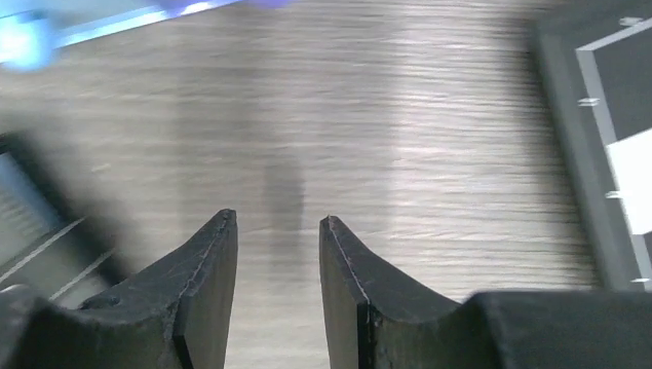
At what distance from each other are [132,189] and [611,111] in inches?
7.02

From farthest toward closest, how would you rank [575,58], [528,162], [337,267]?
1. [528,162]
2. [575,58]
3. [337,267]

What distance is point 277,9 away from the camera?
16.4cm

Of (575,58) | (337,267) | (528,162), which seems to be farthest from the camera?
(528,162)

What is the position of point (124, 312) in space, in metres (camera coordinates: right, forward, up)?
(-0.031, 0.065, -0.020)

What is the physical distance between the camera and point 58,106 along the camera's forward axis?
0.16m

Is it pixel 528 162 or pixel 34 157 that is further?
pixel 528 162

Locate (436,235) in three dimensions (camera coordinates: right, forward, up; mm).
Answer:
(45, 187, -21)

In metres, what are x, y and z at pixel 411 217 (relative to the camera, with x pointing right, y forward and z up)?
(0.034, 0.184, -0.013)

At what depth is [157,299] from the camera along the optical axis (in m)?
0.07

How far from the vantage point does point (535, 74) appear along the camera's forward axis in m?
0.18

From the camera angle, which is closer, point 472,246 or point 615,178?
point 615,178

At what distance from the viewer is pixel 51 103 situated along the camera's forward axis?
0.16 metres

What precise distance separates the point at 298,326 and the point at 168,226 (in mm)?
68

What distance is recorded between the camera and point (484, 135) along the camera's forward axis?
0.18 metres

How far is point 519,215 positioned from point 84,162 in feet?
0.58

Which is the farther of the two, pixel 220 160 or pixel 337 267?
pixel 220 160

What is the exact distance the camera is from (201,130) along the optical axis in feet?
0.56

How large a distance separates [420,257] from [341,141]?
59 mm

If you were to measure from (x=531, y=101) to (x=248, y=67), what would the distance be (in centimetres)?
11.1

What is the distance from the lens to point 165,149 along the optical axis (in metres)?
0.17

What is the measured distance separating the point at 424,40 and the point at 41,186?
0.526 feet

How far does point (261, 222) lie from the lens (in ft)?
0.59
